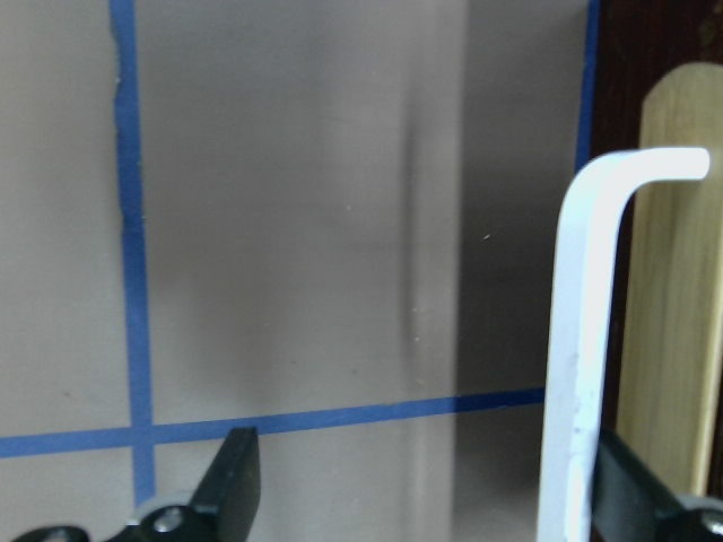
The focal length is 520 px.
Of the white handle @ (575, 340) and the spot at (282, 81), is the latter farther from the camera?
Yes
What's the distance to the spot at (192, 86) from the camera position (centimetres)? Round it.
24 cm
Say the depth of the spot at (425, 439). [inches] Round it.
12 in
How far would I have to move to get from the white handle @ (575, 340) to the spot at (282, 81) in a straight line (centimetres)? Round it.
19 cm
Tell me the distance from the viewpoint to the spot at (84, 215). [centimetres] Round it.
24 cm
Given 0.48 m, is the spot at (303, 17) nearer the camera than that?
Yes
